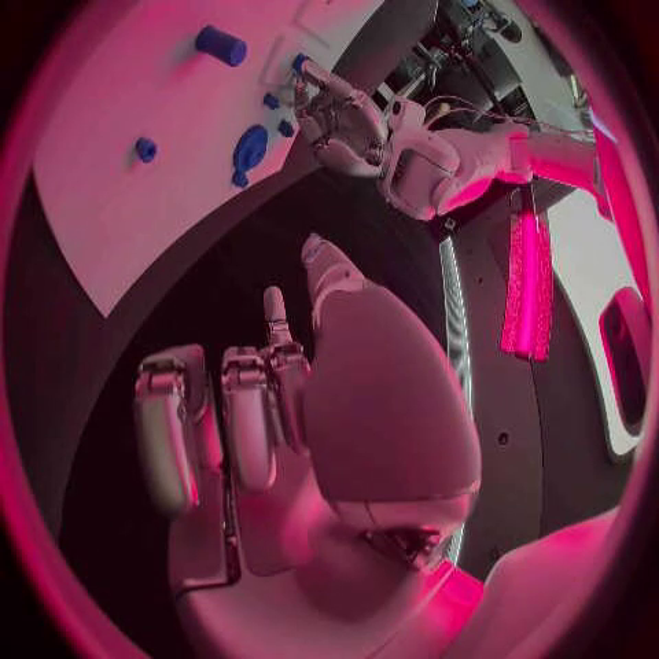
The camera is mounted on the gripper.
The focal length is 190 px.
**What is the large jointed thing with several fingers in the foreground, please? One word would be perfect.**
Hand

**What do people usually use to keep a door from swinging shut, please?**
A doorstop

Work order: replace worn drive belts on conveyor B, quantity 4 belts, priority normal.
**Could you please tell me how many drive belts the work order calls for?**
4 belts

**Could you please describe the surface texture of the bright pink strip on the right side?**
Speckled and grainy along its edges

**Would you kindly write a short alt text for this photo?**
A fisheye view under pink light shows robotic hands near a pale table with small blue objects.

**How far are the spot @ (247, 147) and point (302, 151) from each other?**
27.7 centimeters

